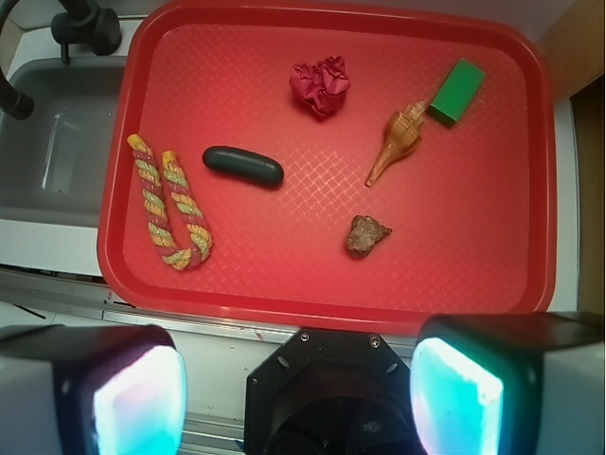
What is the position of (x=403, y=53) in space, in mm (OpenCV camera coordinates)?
(112, -173, 292)

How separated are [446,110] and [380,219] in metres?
0.116

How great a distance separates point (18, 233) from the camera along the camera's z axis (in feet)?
0.987

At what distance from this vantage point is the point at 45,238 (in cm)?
29.9

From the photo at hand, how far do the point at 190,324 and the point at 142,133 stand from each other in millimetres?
187

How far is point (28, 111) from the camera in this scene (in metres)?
0.244

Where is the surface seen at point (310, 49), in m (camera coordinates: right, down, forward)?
(0.021, -0.176, 0.296)

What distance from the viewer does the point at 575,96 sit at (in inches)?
11.05

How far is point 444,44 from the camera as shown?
0.959ft

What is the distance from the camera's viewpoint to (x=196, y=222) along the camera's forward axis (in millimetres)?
271

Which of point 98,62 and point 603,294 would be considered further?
point 98,62

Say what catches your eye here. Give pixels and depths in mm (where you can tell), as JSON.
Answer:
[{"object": "small rock", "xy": [365, 236], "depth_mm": 248}, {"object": "red tray", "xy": [284, 270], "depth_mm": 279}, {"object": "tan seashell", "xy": [398, 141], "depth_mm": 265}, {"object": "plastic pickle", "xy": [243, 166], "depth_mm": 266}, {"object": "twisted rope", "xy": [192, 222]}, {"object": "crumpled red wad", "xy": [321, 85], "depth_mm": 260}]

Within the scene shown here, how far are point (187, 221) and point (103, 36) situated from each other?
0.211 meters

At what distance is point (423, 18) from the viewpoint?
284 millimetres

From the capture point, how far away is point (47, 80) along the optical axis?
0.321m

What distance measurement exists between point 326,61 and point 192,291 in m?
0.229
